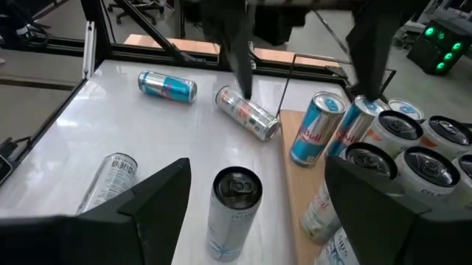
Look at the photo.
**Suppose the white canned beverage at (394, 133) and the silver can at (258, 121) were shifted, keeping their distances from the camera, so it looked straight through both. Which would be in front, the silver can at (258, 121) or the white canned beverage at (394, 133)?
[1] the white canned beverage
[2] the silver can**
1

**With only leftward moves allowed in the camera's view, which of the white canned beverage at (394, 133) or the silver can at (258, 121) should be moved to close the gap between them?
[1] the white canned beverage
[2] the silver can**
1

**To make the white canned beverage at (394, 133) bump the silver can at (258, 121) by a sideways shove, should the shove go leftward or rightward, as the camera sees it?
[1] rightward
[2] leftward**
2

